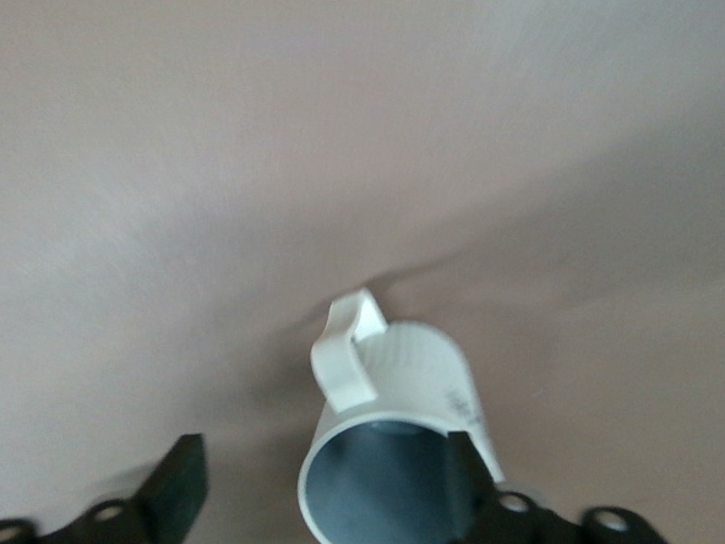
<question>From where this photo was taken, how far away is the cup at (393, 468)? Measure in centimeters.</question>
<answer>23.4 cm</answer>
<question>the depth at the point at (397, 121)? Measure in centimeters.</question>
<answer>23.6 cm</answer>
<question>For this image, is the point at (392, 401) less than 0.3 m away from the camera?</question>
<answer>yes</answer>
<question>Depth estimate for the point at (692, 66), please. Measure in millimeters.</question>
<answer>217 mm</answer>
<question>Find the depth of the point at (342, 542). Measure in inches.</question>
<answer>7.4 in</answer>
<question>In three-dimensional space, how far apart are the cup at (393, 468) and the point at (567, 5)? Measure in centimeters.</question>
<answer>23.3 cm</answer>
